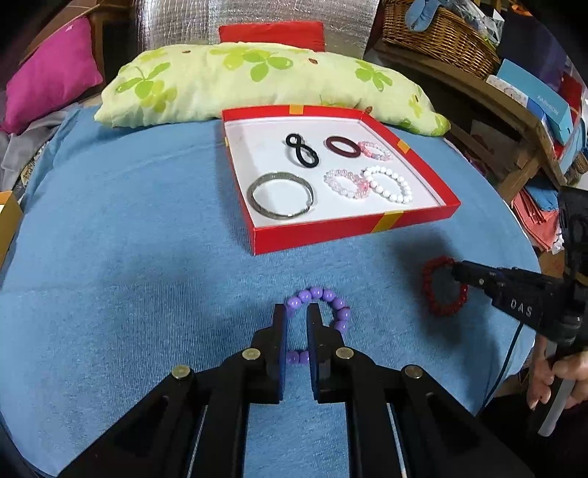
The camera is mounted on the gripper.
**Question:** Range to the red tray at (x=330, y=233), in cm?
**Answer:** 19

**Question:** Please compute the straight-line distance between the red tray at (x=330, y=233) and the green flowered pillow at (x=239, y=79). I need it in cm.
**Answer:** 32

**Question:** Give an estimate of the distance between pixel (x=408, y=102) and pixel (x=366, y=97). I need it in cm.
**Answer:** 13

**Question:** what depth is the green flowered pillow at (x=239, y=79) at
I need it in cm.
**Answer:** 29

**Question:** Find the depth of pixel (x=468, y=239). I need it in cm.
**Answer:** 24

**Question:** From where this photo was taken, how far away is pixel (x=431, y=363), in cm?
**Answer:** 14

